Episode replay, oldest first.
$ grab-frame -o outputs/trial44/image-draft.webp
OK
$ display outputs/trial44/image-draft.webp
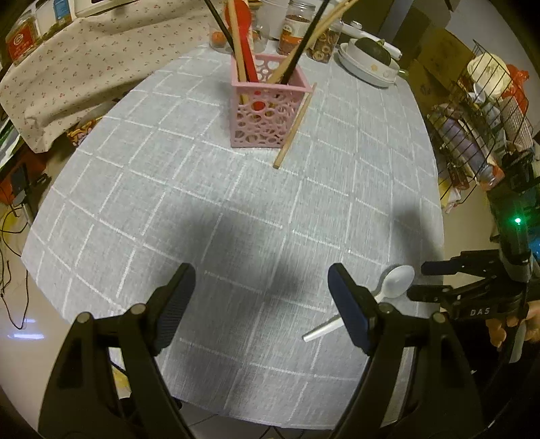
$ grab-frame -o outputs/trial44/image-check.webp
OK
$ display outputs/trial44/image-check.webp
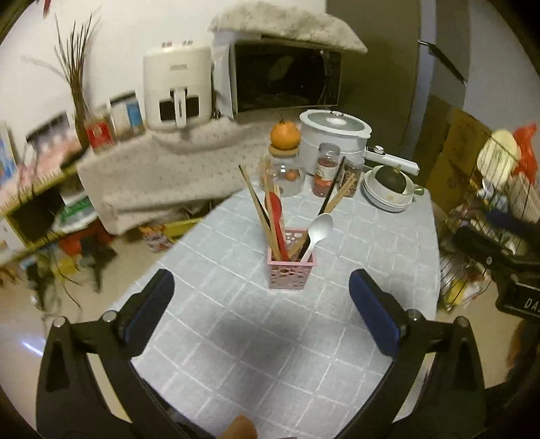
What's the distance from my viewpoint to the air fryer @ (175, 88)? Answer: 49.8 centimetres
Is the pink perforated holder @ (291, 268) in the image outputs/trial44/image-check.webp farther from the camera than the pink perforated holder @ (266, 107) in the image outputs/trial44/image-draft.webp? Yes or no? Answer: yes
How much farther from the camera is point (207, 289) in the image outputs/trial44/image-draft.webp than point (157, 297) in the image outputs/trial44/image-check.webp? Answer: 9.3 centimetres
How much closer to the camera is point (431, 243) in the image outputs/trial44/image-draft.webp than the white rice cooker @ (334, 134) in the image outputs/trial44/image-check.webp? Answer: 26.8 centimetres
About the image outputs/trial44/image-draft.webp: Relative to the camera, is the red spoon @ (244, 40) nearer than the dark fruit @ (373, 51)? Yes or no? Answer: yes
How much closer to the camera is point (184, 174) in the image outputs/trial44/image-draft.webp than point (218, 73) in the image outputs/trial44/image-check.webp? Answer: 34.4 centimetres
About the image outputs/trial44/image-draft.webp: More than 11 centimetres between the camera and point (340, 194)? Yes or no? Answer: yes
